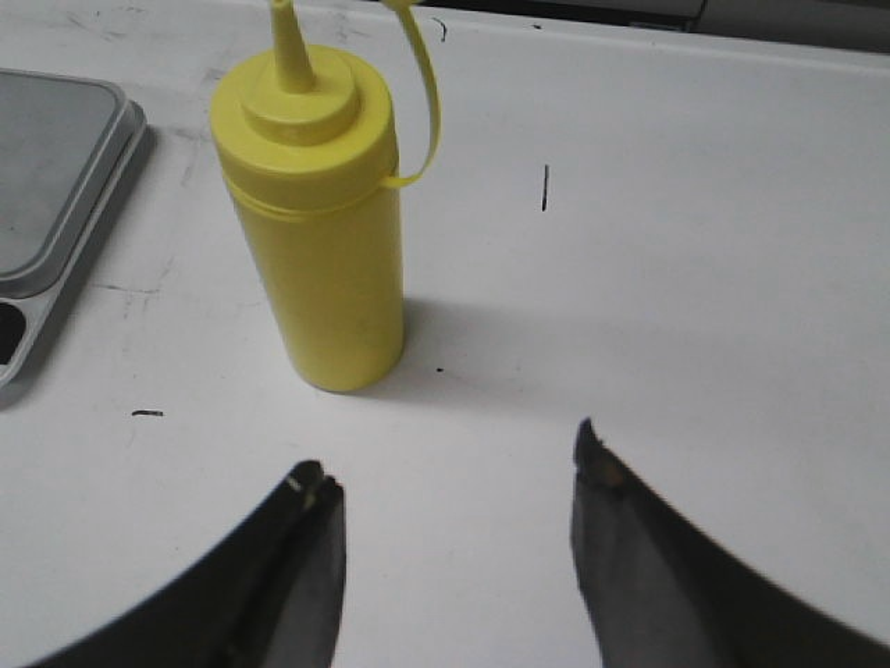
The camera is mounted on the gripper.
<question>Would the yellow bottle @ column 301, row 114 be on the right or left hand side of a person facing the camera head-on?</question>
<answer>Right</answer>
<question>If a curtain were drawn across the photo starting from the right edge, would the scale @ column 73, row 132 be hidden before the centre is?</question>
<answer>No</answer>
<question>Would the centre of the photo get closer to the scale @ column 73, row 132 if the scale @ column 73, row 132 were nudged slightly leftward?</question>
<answer>No</answer>
<question>Which sideways error, left or right from the camera's view, does the yellow bottle @ column 301, row 114 have when the gripper is the reference?</question>
<answer>Left</answer>
